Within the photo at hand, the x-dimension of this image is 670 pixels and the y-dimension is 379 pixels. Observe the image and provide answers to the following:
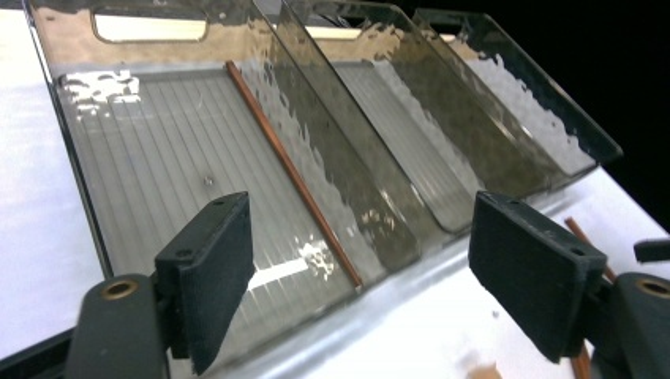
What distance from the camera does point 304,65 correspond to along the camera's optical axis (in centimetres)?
30.6

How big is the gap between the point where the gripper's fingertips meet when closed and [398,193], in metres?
0.14

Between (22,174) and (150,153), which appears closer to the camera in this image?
(22,174)

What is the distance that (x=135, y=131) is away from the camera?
10.47 inches

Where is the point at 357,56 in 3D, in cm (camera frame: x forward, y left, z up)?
(43.9, -3.0, 17.2)

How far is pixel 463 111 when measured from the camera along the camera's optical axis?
1.183 feet

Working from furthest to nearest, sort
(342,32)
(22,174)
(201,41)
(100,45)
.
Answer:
1. (342,32)
2. (201,41)
3. (100,45)
4. (22,174)

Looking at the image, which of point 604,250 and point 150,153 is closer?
point 150,153

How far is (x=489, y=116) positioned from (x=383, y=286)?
20.0 cm

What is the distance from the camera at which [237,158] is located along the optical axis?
28.6 centimetres

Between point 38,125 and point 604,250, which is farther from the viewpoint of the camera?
point 604,250

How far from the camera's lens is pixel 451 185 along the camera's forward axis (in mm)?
371

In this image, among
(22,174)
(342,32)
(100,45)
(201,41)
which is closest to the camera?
(22,174)

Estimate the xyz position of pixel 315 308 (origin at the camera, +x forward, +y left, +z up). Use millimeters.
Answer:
(238, 14, -83)

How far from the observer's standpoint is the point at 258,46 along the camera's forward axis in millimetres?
304

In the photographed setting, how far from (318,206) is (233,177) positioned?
7.2 cm

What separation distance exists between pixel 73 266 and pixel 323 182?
168 millimetres

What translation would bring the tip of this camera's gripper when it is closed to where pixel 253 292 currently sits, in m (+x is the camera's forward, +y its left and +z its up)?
(0.115, 0.064, -0.061)

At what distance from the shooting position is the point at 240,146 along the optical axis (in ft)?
0.97

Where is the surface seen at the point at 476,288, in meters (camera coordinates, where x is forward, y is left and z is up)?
(0.305, -0.127, -0.088)

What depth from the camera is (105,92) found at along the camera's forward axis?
0.904 feet

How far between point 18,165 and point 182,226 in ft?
0.36

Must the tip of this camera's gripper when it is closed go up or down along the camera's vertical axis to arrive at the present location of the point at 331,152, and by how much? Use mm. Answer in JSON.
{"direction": "up", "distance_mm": 35}

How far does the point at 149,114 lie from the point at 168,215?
9.8cm

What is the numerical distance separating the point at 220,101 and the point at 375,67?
223mm

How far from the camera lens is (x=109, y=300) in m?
0.06

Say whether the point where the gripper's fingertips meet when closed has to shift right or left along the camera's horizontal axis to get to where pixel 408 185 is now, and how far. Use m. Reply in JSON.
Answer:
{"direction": "right", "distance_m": 0.041}
